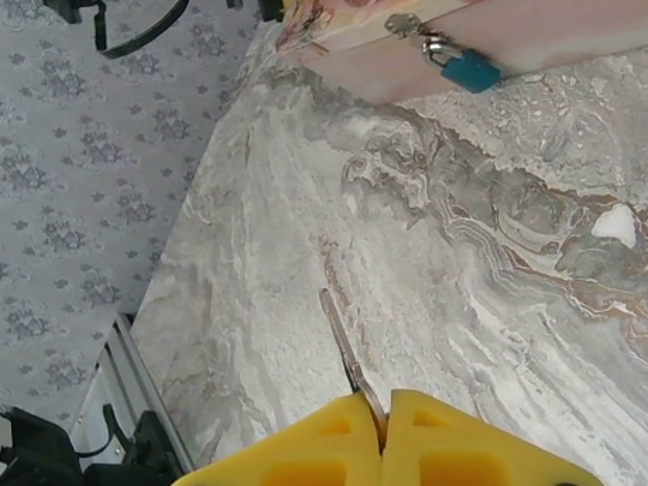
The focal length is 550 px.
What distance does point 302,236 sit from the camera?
44.2 centimetres

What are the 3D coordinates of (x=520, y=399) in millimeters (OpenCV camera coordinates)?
(91, 72, 251)

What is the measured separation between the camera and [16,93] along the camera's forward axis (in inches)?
24.48

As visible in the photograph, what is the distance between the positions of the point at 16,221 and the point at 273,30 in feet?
1.202

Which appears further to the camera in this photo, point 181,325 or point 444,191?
point 181,325

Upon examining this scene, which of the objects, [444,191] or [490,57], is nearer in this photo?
[490,57]

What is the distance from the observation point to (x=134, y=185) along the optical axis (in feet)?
2.335

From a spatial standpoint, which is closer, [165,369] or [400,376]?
[400,376]

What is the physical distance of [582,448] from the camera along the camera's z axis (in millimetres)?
223

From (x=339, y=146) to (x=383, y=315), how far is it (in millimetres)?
157

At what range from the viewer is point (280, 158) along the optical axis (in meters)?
0.511

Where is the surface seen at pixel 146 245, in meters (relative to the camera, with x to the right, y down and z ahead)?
(-0.230, 0.002, 0.742)

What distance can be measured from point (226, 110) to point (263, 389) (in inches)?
13.99

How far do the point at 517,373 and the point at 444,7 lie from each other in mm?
177

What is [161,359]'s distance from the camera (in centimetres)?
59.4

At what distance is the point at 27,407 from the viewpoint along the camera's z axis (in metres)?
0.736

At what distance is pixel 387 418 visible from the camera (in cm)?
8.1
